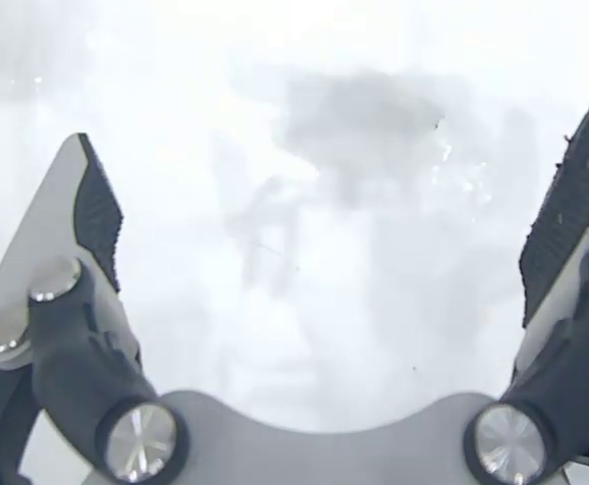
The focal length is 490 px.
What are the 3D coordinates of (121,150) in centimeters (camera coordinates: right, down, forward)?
(-7.3, -3.8, 20.5)

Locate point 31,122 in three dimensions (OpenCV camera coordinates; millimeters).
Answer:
(-112, -49, 207)

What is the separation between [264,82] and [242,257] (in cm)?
7.3

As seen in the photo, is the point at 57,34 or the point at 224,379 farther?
the point at 224,379

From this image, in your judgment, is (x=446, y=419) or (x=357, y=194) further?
(x=357, y=194)

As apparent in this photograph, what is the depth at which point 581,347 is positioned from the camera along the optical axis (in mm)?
71

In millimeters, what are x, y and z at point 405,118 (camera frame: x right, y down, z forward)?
(40, -46, 180)

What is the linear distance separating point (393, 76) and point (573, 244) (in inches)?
4.38

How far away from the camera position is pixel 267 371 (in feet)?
0.757

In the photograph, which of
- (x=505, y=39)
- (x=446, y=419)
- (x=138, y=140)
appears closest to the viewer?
(x=446, y=419)

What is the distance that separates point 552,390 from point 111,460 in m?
0.056

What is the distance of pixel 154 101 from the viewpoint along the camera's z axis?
195 mm

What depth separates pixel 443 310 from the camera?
0.678ft

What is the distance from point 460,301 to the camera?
204 mm

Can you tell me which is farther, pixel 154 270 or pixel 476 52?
pixel 154 270

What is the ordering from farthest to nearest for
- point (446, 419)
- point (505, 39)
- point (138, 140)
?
1. point (138, 140)
2. point (505, 39)
3. point (446, 419)

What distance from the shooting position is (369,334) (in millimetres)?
216

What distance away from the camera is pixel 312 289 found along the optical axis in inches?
8.36

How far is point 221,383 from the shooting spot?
237 mm

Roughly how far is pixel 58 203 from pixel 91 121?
115 millimetres

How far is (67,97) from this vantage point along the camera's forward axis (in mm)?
200

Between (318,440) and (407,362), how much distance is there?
0.160 m

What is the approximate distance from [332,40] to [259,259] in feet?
0.309
